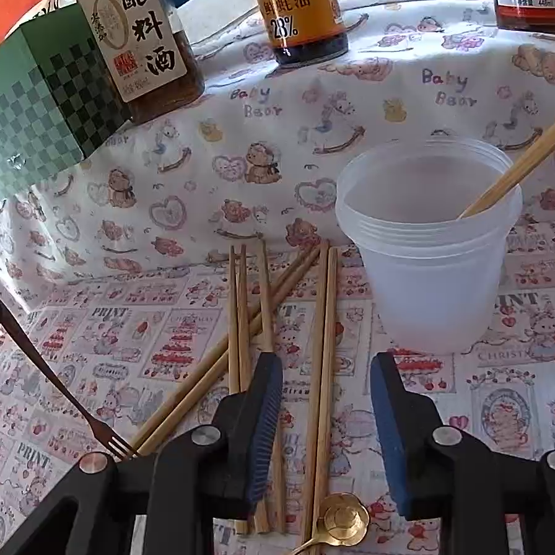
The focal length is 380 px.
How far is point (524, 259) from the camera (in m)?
0.26
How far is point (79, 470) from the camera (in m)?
0.06
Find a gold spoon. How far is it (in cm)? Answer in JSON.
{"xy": [343, 520], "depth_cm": 14.8}
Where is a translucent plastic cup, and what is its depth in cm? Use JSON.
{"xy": [428, 250], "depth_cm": 16.1}
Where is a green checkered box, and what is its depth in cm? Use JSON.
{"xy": [28, 120], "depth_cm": 22.8}
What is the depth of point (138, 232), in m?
0.33
